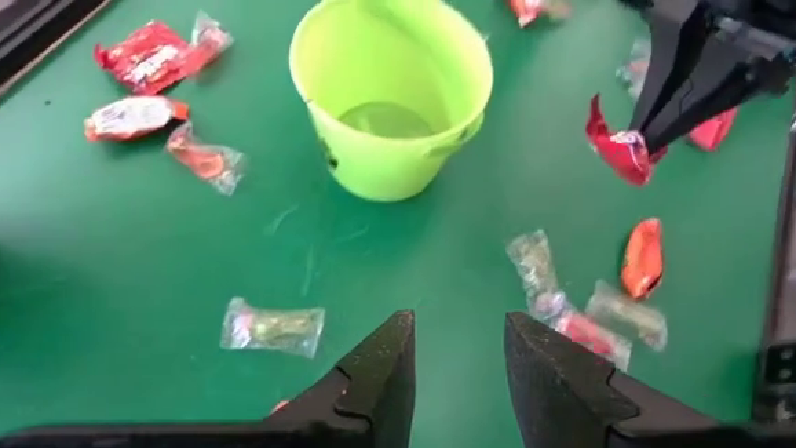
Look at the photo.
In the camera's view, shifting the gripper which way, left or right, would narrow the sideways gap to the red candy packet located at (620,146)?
Right
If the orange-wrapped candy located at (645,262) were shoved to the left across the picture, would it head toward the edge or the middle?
The middle
